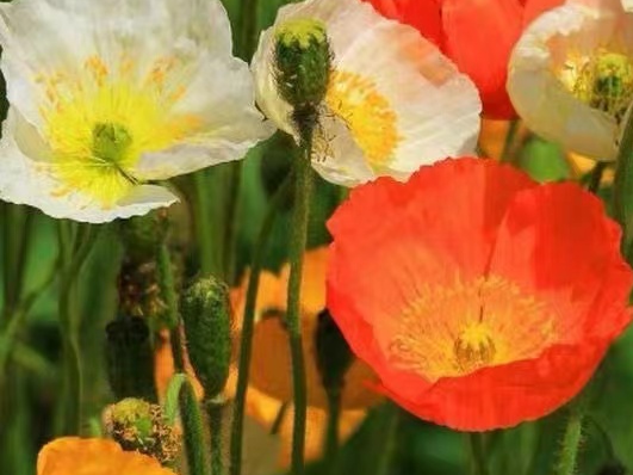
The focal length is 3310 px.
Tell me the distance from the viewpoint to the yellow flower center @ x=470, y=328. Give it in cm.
77 centimetres
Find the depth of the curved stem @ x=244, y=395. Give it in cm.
78 centimetres
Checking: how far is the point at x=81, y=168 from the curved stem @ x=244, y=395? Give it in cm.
7 centimetres
